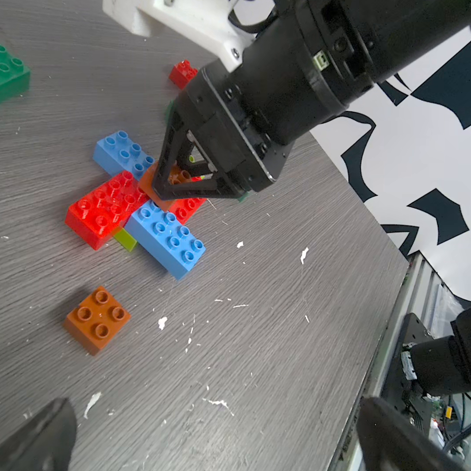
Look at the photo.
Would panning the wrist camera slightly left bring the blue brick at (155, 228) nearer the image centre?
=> yes
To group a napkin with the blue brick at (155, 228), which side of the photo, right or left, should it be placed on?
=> left
